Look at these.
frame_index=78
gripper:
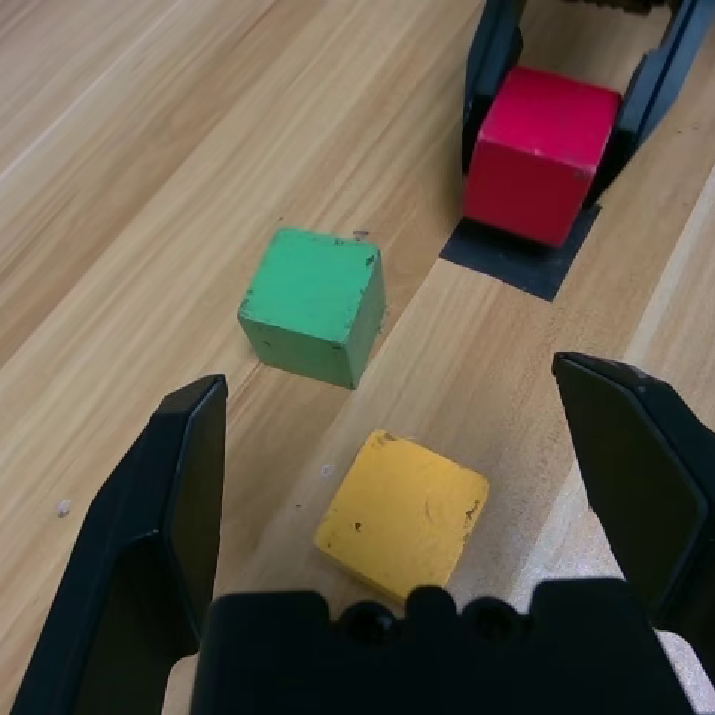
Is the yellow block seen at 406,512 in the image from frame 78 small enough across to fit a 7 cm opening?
Yes.
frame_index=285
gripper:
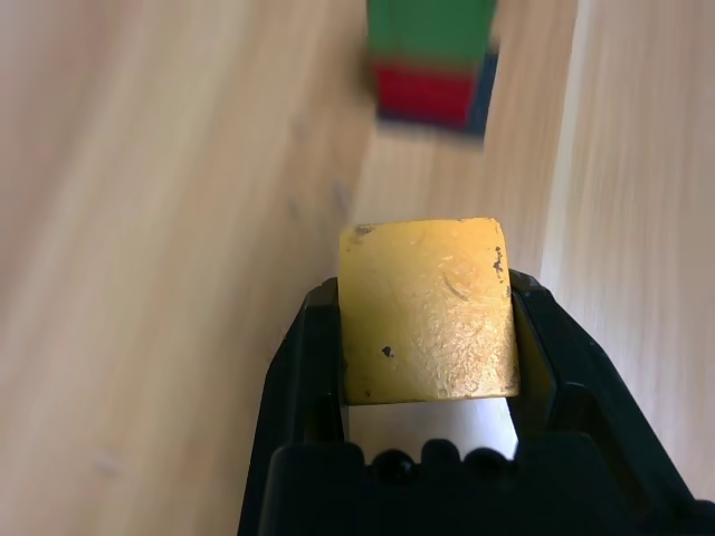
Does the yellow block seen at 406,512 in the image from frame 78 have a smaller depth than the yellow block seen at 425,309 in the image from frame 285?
No.
